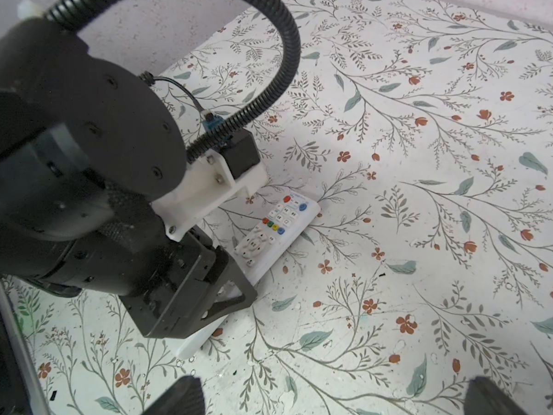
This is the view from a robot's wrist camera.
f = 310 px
Q1. Checking: how far is the spot at pixel 373,64 from the remote located at 279,225? Measure in meters. Answer in JSON.
A1. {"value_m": 0.279}

Q2. I need to know: is the spot at pixel 373,64 nearer the camera than the remote located at 279,225 is? Answer in JSON.
A2. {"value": false}

Q3. The spot at pixel 84,179 or the spot at pixel 320,30: which one is nearer the camera? Answer in JSON.
A3. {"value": "spot at pixel 84,179"}

Q4. the spot at pixel 468,163 vs the spot at pixel 339,2, which is further away
Answer in JSON.
A4. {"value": "spot at pixel 339,2"}

Q5. Order the spot at pixel 85,187 and the spot at pixel 236,49 by distance to the camera: which is closest? Answer in JSON.
A5. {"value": "spot at pixel 85,187"}

